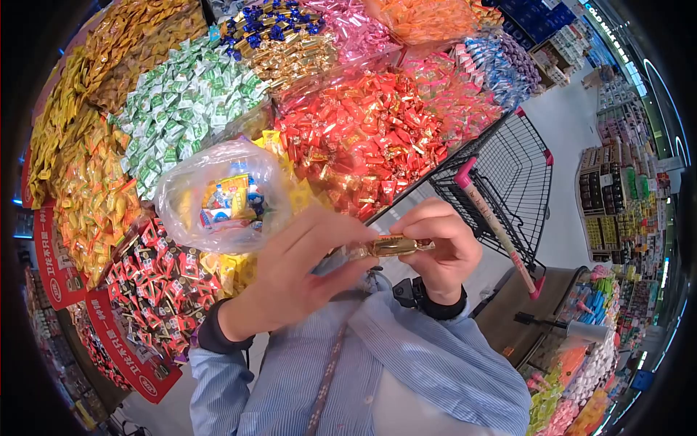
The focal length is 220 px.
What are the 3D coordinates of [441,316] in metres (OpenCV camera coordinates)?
(0.133, 0.145, 0.305)

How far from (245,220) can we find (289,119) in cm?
21.5

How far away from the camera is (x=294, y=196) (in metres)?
0.39

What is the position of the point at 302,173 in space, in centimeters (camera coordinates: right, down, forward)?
(-10.1, -9.4, 41.3)

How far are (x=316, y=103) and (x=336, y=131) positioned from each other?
68 millimetres

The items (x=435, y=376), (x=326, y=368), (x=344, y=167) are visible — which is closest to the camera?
(x=435, y=376)

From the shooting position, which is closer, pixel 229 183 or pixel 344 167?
pixel 229 183

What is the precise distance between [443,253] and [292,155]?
1.055ft

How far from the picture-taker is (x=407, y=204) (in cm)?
144.6

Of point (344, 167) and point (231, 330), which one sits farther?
point (344, 167)

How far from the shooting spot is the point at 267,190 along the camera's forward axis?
25.8cm

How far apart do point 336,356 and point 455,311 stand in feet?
0.64

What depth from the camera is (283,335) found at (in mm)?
262

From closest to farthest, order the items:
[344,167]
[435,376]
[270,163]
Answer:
[435,376] → [270,163] → [344,167]

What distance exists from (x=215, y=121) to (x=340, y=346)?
1.188 feet

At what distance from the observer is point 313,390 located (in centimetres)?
17.8

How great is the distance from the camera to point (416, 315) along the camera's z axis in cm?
32.9

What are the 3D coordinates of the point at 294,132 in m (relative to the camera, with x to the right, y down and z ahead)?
(-0.117, -0.175, 0.394)

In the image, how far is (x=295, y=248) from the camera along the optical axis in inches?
5.08

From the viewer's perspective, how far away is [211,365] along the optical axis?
204mm

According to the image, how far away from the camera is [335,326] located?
0.958 ft

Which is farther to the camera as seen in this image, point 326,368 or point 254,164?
point 254,164

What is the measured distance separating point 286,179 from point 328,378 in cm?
32.0
